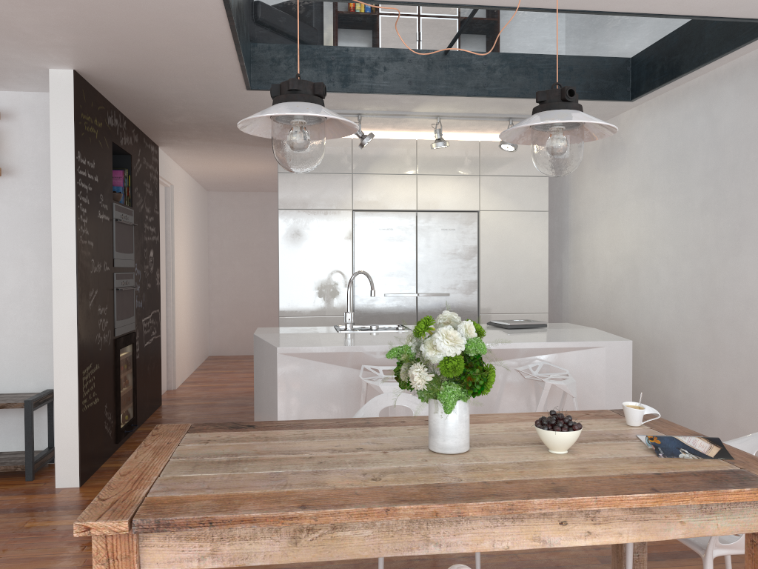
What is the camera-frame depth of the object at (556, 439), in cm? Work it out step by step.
Edges: (535, 430), (581, 431)
Physical size across the view: about 14.5 cm
Apparent size = sqrt((581 - 535)^2 + (431 - 430)^2) = 46 px
Focal length: about 660 px
Distance from the camera = focal length * physical size / apparent size = 660 * 14.5 / 46 = 208.0 cm
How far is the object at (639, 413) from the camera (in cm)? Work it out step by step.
Edges: (624, 414), (659, 414)
Physical size across the view: about 13.1 cm
Apparent size = 659 - 624 = 35 px
Distance from the camera = focal length * physical size / apparent size = 660 * 13.1 / 35 = 247.0 cm
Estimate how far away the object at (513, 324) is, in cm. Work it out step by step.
Edges: (488, 324), (546, 323)
Physical size across the view: about 40.9 cm
Apparent size = sqrt((546 - 488)^2 + (324 - 323)^2) = 58 px
Distance from the camera = focal length * physical size / apparent size = 660 * 40.9 / 58 = 465.4 cm
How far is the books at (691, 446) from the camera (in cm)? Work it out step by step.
Edges: (637, 435), (732, 459)
Physical size across the view: about 31.4 cm
Apparent size = sqrt((732 - 637)^2 + (459 - 435)^2) = 98 px
Distance from the camera = focal length * physical size / apparent size = 660 * 31.4 / 98 = 211.5 cm
